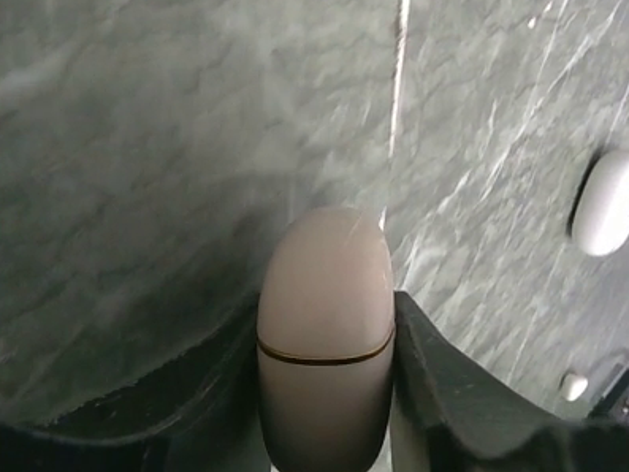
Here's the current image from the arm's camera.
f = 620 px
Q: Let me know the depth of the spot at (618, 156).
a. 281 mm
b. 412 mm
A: a.
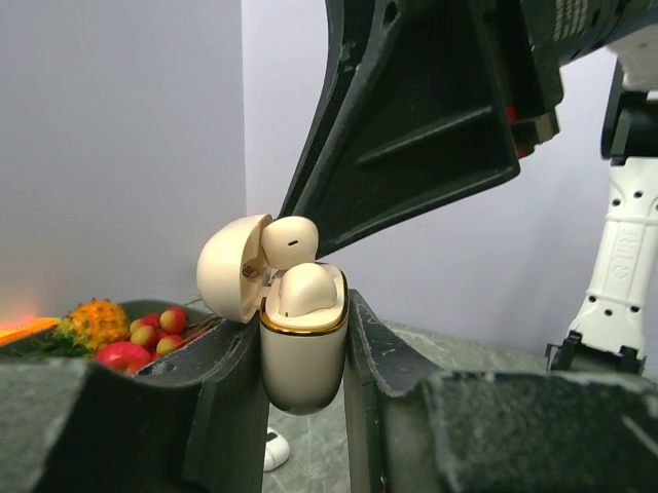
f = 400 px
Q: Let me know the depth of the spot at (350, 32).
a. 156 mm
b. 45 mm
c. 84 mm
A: a.
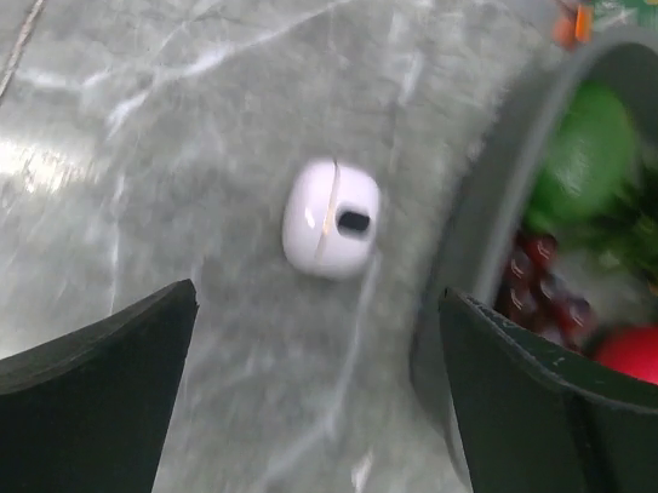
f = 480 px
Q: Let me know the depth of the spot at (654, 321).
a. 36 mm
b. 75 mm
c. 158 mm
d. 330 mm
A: d.
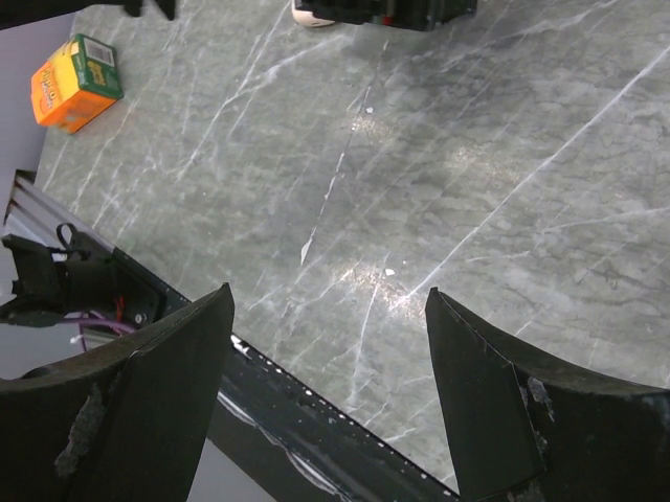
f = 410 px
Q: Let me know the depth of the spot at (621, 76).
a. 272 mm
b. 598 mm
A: a.
